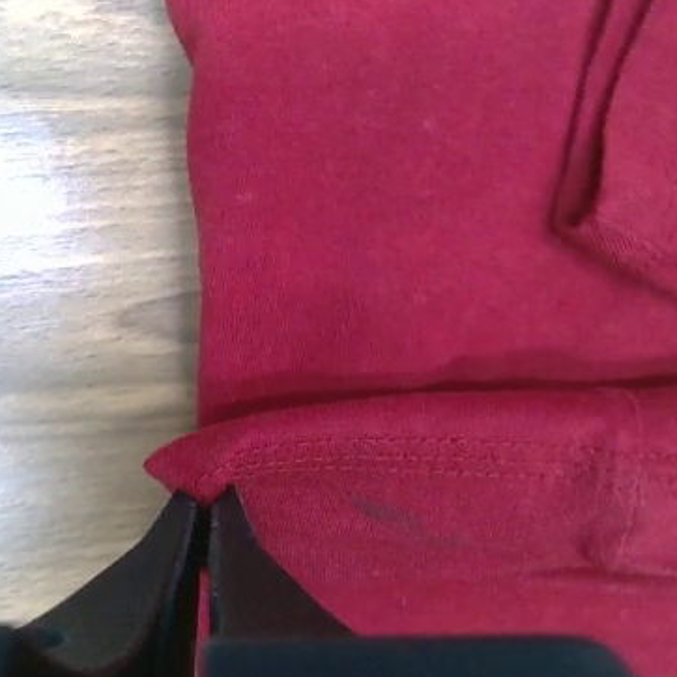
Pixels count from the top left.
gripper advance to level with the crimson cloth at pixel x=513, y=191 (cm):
4
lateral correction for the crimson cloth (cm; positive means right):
6
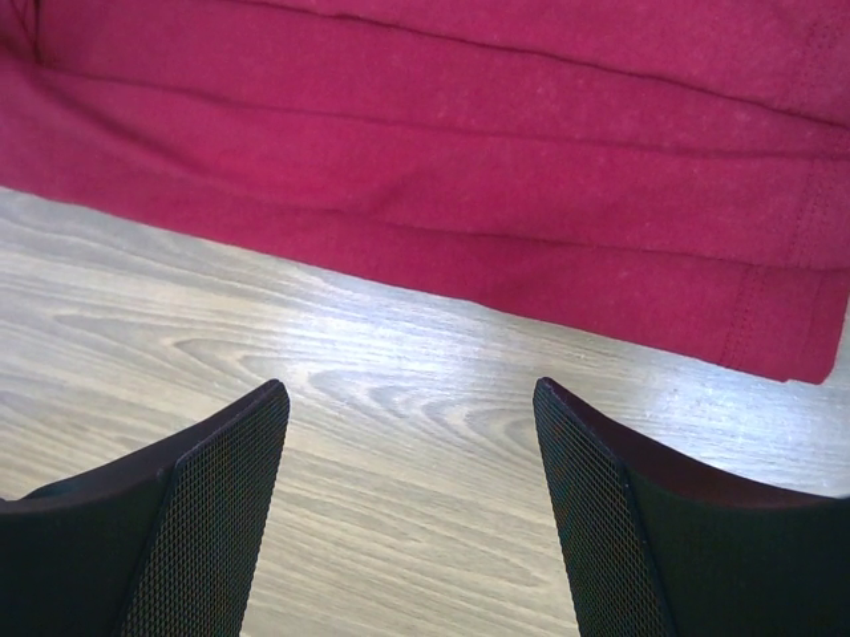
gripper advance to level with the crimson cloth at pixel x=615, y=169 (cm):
10
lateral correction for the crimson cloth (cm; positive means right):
8
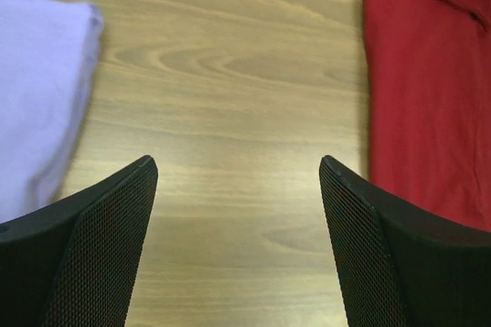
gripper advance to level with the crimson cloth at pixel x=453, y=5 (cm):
25
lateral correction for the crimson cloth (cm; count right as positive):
22
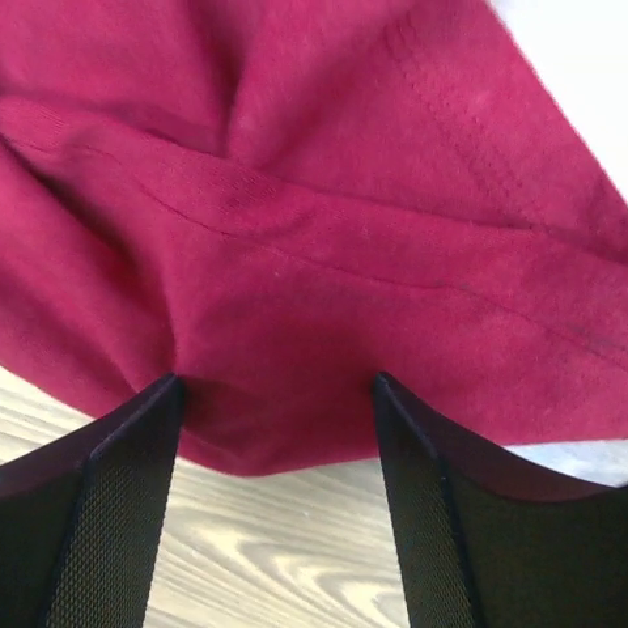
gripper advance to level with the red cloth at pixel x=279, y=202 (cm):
3
